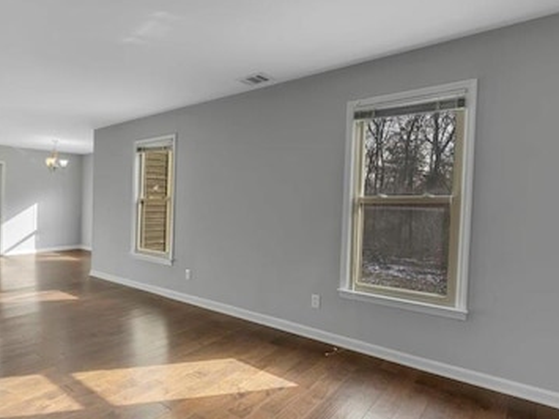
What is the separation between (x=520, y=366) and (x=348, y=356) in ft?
3.71

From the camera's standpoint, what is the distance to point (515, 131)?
2.73m

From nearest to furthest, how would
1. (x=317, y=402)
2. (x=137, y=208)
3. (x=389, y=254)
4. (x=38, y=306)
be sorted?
(x=317, y=402), (x=389, y=254), (x=38, y=306), (x=137, y=208)

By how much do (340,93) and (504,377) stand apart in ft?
7.89

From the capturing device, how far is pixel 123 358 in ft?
9.60

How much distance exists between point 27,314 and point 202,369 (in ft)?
7.68

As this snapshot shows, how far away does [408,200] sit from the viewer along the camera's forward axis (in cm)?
314

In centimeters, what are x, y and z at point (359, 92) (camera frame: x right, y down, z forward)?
(64, -100, 332)

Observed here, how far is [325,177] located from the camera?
352cm

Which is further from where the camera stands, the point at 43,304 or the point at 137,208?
the point at 137,208

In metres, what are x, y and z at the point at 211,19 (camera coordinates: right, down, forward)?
(-0.45, -1.21, 2.36)

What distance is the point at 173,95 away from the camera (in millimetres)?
4053

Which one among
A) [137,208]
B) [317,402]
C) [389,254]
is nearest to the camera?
[317,402]

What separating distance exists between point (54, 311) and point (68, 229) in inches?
203

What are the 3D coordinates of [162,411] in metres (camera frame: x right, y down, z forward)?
(-0.72, 1.22, 2.24)

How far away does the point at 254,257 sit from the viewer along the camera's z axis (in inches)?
158

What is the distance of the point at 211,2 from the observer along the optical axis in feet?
7.05

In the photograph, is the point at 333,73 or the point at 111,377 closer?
the point at 111,377

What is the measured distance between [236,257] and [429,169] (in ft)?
6.87

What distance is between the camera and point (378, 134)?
130 inches

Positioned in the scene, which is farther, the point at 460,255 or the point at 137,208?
the point at 137,208

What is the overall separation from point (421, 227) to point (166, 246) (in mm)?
3235

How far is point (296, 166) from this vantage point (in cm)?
368
